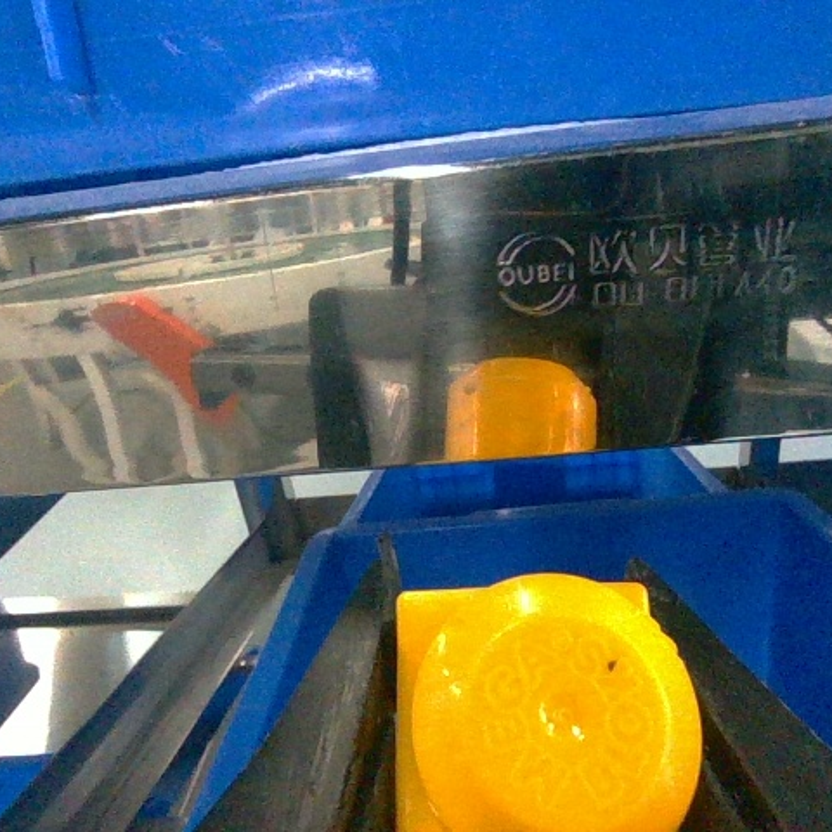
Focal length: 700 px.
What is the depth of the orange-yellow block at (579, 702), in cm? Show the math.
Physical span ≈ 3.1 cm
Endpoints: (397, 702), (697, 702)
Apparent span = 697 - 397 = 300 px
Distance from the camera = focal length · physical span / apparent span = 700 · 3.1 / 300 = 7.2 cm
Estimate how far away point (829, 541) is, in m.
0.450
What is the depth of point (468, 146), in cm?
12.8
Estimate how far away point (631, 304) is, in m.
0.136
